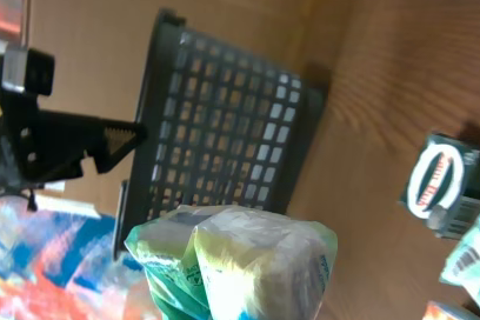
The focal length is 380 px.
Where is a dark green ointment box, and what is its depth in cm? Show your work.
Location: (458, 171)
Opposite edges: (429, 226), (470, 144)
Apparent size = √((470 - 429)² + (226 - 144)²) = 92 px
True size ≈ 6.2 cm
Depth = focal length · true size / apparent size = 380 · 6.2 / 92 = 25.6 cm
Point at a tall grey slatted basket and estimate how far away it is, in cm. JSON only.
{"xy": [227, 113], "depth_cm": 59.4}
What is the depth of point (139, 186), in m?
0.62
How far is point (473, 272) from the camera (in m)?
0.21
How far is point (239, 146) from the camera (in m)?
0.62
